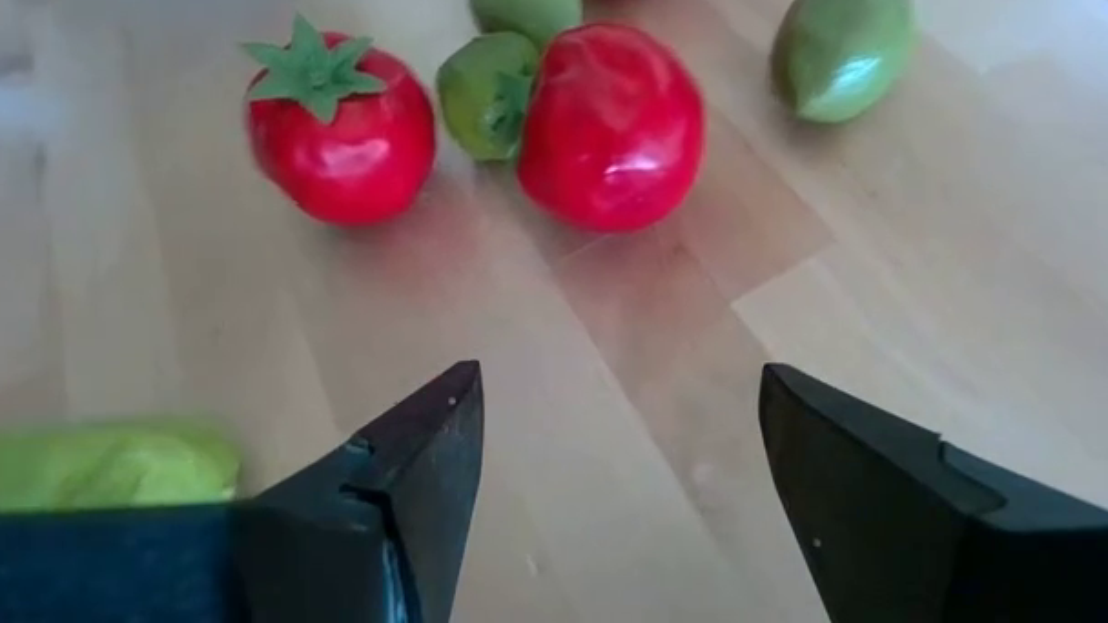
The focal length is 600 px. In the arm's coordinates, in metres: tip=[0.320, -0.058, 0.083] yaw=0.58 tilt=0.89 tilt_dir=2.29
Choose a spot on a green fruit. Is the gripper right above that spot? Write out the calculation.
Green fruit: pixel (846, 37)
Spot straight below the gripper: (655, 492)
Offset right in the image ≈ 0.079 m
Offset up in the image ≈ 0.144 m
Image right, in the arm's axes = (cos(yaw), sin(yaw)) = (cos(0.58), sin(0.58)) = (0.836, 0.548)
Image up, in the arm's axes = (-sin(yaw), cos(yaw)) = (-0.548, 0.836)
Move = offset right × image right + offset up × image up = 0.079 × (0.836, 0.548) + 0.144 × (-0.548, 0.836) = (-0.013, 0.164) m
New position = tip + move = (0.320, -0.058) + (-0.013, 0.164) = (0.307, 0.106) m
Distance to move = √((-0.013)² + 0.164²) = 0.165 m
Lined up (within 0.02 m)? 0.165 ≥ 0.02, so no
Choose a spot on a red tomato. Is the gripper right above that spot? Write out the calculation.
Red tomato: pixel (615, 124)
Spot straight below the gripper: (655, 492)
Offset right in the image ≈ -0.003 m
Offset up in the image ≈ 0.098 m
Image right, in the arm's axes = (cos(yaw), sin(yaw)) = (cos(0.58), sin(0.58)) = (0.836, 0.548)
Image up, in the arm's axes = (-sin(yaw), cos(yaw)) = (-0.548, 0.836)
Move = offset right × image right + offset up × image up = -0.003 × (0.836, 0.548) + 0.098 × (-0.548, 0.836) = (-0.056, 0.080) m
New position = tip + move = (0.320, -0.058) + (-0.056, 0.080) = (0.264, 0.022) m
Distance to move = √((-0.056)² + 0.080²) = 0.098 m
Lined up (within 0.02 m)? 0.098 ≥ 0.02, so no
